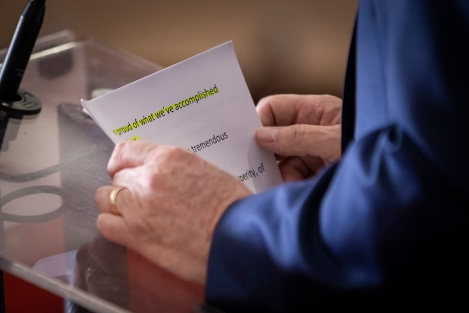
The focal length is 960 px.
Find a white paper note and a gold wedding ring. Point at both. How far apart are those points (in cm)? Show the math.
White paper note: pixel (193, 115), depth ≈ 75.9 cm
Gold wedding ring: pixel (113, 198), depth ≈ 71.3 cm
Gap across the image ≈ 8.6 cm
Depth gap = 75.9 − 71.3 = 4.6 cm
Total distance = √(gap across the image² + depth gap²) = √(8.6² + 4.6²) = 9.8 cm
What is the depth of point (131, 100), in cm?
73.7
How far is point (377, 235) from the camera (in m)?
0.612
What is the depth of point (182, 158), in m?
0.709
